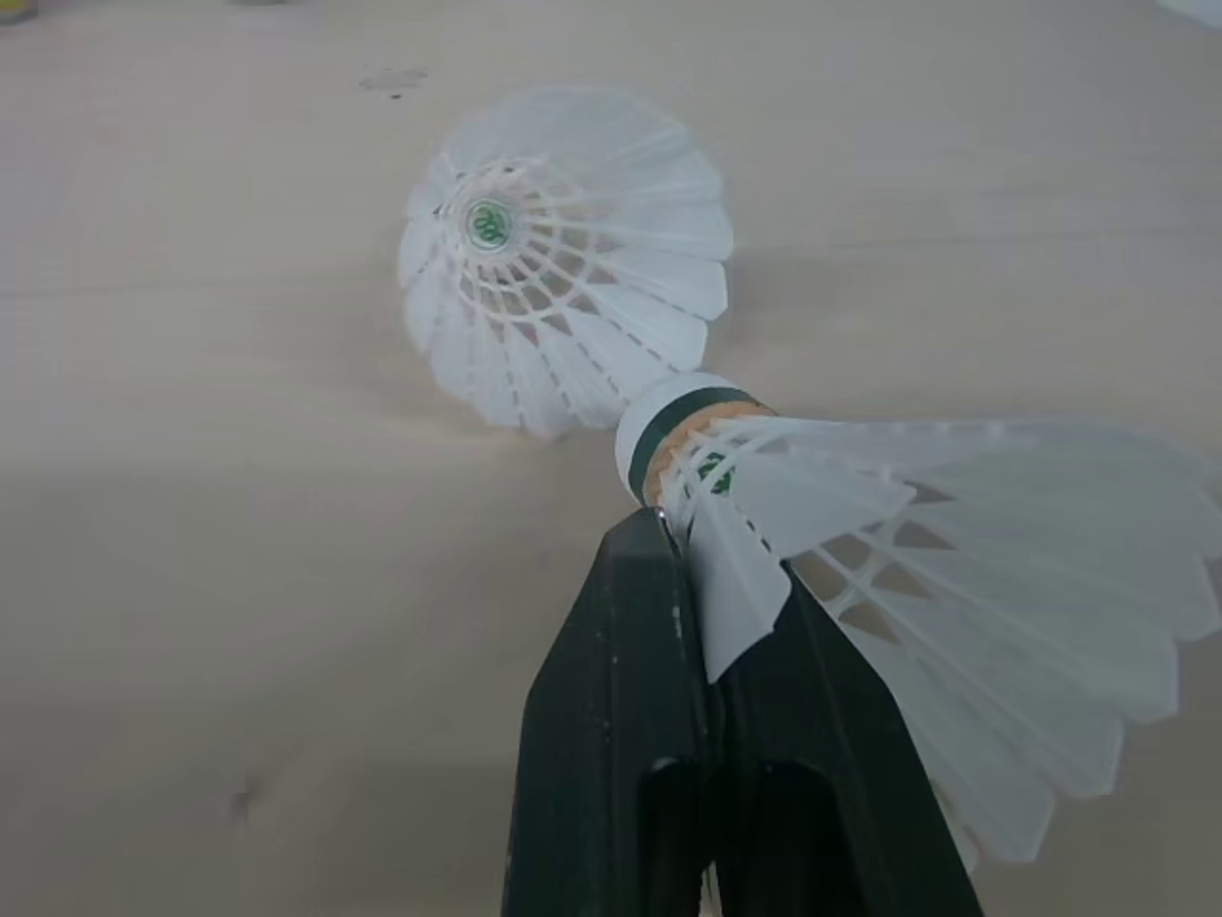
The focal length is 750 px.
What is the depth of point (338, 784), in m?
0.097
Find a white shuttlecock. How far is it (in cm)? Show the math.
Position in the image: (569, 239)
Edge pixels: (566, 88), (566, 430)
Span in pixels = 430 − 88 = 342 px
Actual span ≈ 6.7 cm
Distance = focal length × actual span ÷ span in pixels = 750 × 6.7 ÷ 342 = 14.7 cm
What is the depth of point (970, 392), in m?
0.155
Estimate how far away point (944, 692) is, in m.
0.093
